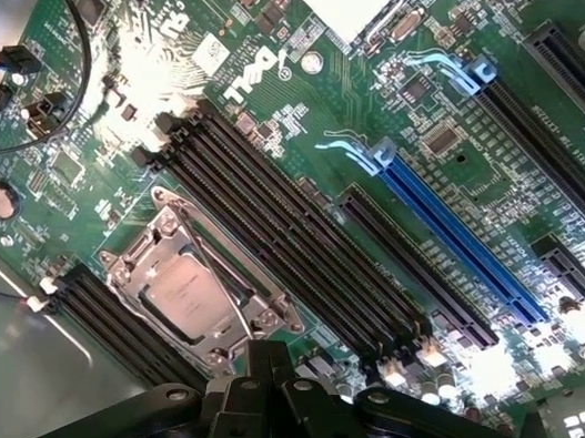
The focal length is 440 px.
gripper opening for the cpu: 4 cm
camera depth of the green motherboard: 23 cm
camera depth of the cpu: 23 cm
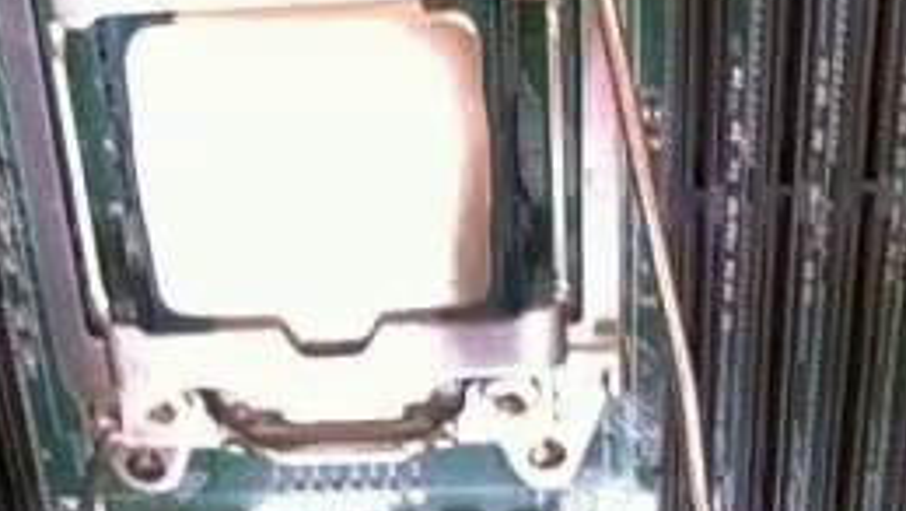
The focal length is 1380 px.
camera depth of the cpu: 17 cm
